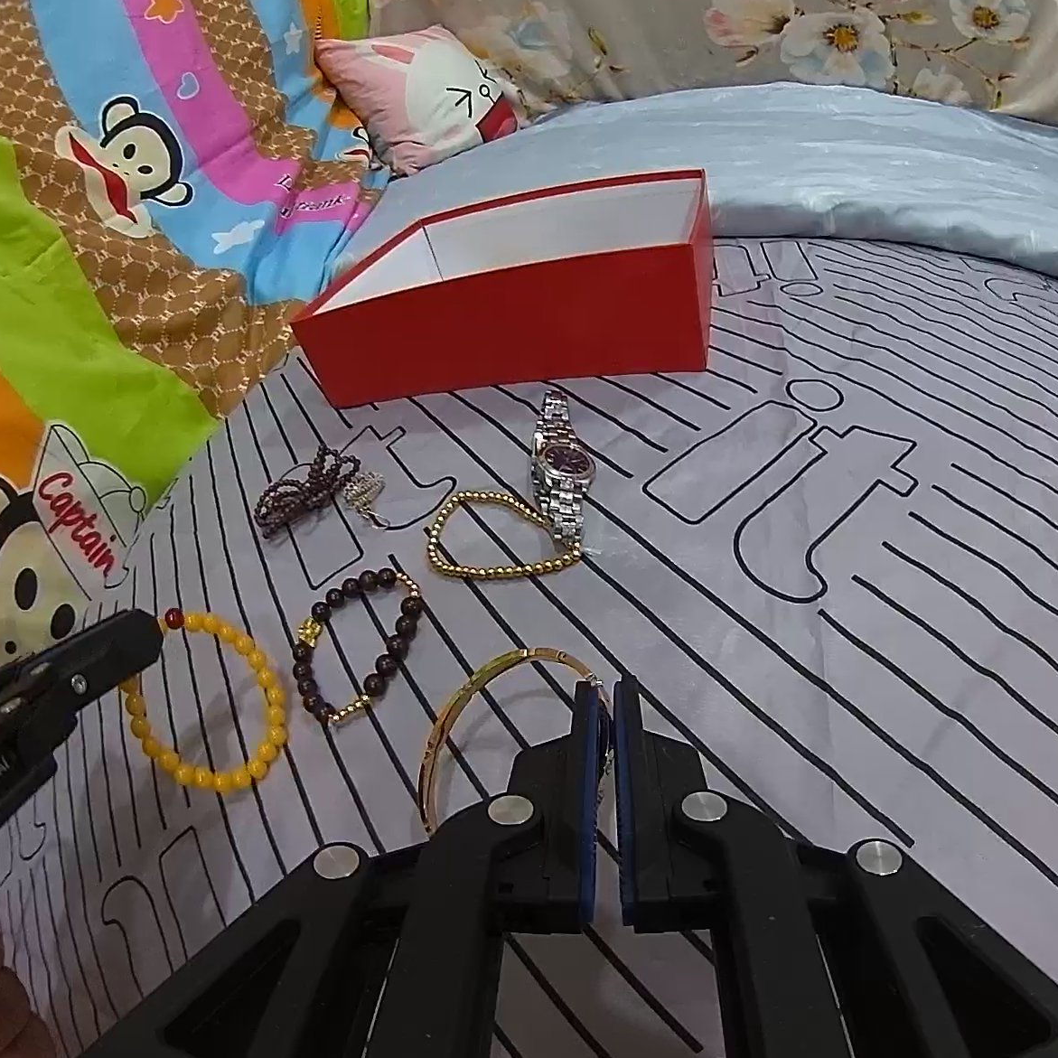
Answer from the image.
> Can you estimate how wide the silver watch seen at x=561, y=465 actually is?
25 millimetres, roughly.
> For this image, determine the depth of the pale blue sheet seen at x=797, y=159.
427 millimetres from the camera.
